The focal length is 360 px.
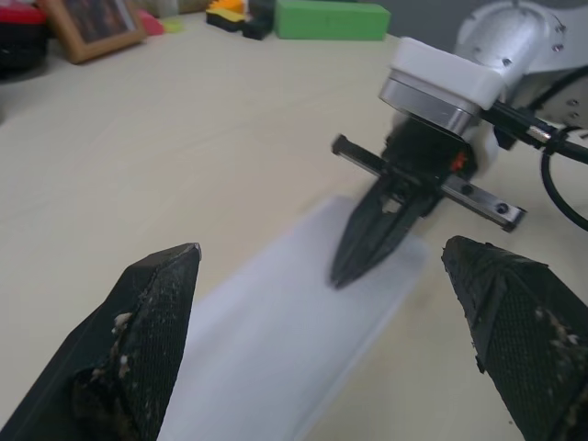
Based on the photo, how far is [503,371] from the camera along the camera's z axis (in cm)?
7.5

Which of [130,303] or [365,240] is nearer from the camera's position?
[130,303]

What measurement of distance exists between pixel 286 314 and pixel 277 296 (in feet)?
0.045

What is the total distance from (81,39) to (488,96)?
1.641 ft

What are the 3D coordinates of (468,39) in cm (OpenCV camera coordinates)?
(9.5, -9.9, 19.5)

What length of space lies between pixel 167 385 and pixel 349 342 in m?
0.157

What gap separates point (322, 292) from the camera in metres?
0.236

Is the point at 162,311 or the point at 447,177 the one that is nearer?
the point at 162,311

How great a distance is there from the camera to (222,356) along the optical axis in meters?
0.202

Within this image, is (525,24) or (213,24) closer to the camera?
(525,24)

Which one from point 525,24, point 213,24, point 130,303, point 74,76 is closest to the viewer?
point 130,303

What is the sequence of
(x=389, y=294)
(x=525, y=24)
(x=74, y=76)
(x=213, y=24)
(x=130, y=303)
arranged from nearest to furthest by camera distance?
(x=130, y=303) → (x=525, y=24) → (x=389, y=294) → (x=74, y=76) → (x=213, y=24)

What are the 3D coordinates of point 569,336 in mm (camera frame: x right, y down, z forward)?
(45, 18, 59)

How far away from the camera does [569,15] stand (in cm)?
19.3

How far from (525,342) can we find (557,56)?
19.3 centimetres

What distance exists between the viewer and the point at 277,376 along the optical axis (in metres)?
0.197

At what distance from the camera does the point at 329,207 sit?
0.296 meters

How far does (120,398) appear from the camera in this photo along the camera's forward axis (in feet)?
0.190

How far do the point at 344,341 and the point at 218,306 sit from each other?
7.9 centimetres

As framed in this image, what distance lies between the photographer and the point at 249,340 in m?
0.210

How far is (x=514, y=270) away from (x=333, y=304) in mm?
166

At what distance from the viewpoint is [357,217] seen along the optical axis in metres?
0.232

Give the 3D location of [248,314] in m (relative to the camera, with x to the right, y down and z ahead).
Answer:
(-0.026, 0.055, 0.221)
